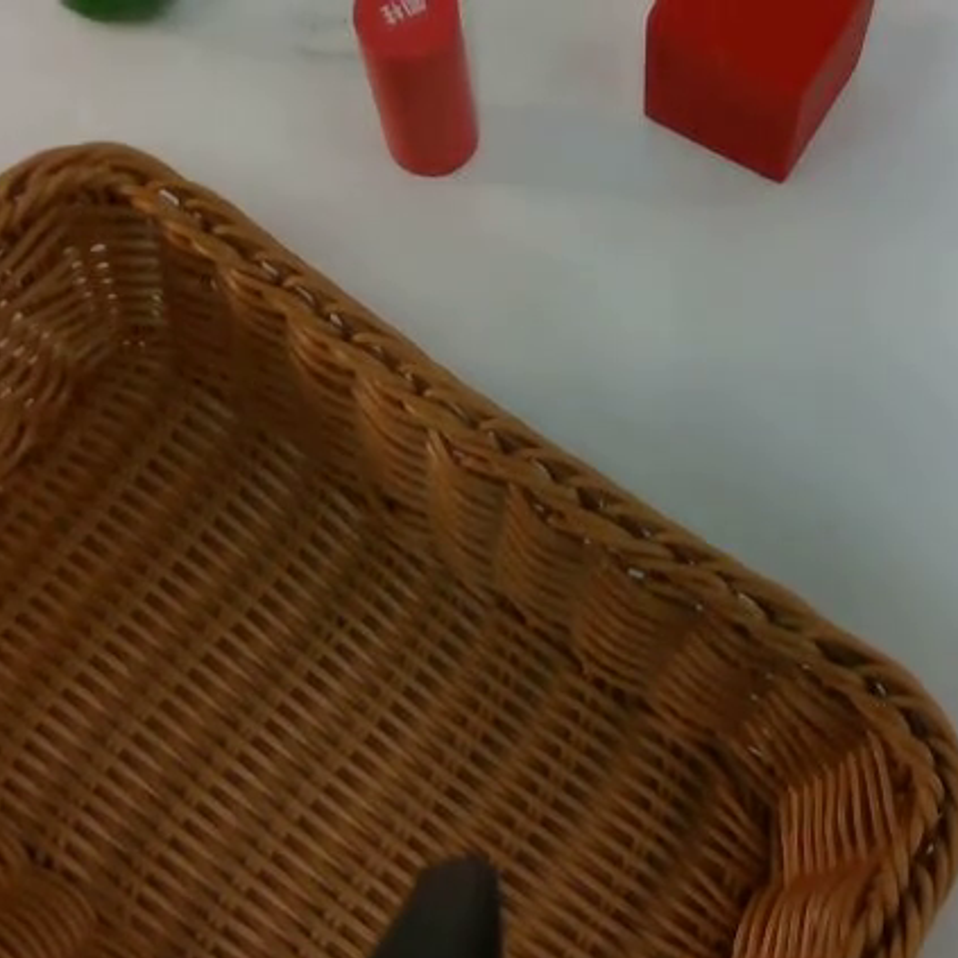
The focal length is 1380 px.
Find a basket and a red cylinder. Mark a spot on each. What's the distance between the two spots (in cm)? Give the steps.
Basket: at (361, 678), depth ≈ 37.4 cm
Red cylinder: at (417, 82), depth ≈ 38.4 cm
Difference across the image ≈ 16.5 cm
Depth difference = 38.4 - 37.4 = 1.0 cm
Straight-line distance = √(difference across the image² + depth difference²) = √(16.5² + 1.0²) = 16.5 cm
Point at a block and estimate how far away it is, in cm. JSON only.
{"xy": [753, 71], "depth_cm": 38.2}
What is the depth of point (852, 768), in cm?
32.8
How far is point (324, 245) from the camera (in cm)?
42.4
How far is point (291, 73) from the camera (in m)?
0.442
